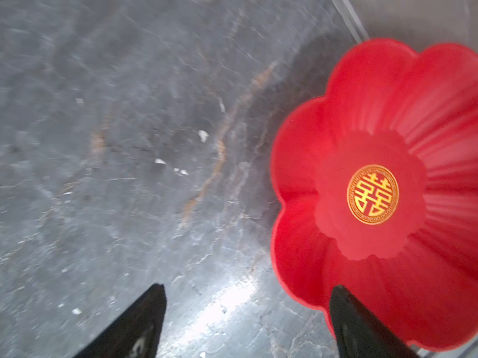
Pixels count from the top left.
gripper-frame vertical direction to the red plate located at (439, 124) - up
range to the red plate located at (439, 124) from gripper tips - 243 millimetres
